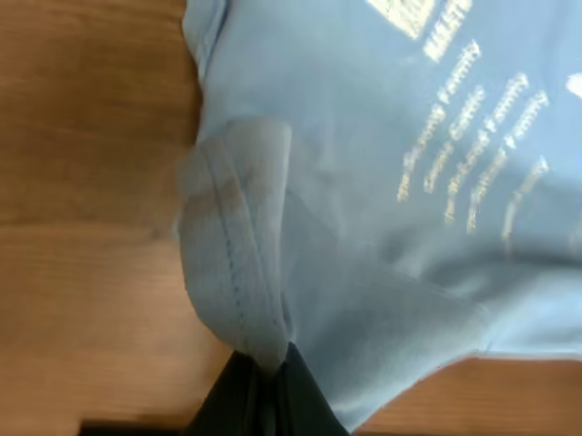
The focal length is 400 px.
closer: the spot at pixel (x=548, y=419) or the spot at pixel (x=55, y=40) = the spot at pixel (x=55, y=40)
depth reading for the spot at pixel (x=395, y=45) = 239 mm
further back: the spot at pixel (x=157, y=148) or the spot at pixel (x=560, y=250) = the spot at pixel (x=560, y=250)
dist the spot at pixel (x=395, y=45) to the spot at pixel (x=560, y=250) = 214 mm
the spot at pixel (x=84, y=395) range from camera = 328 mm
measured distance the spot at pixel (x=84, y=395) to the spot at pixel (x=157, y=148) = 232 mm
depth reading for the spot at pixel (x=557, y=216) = 312 mm
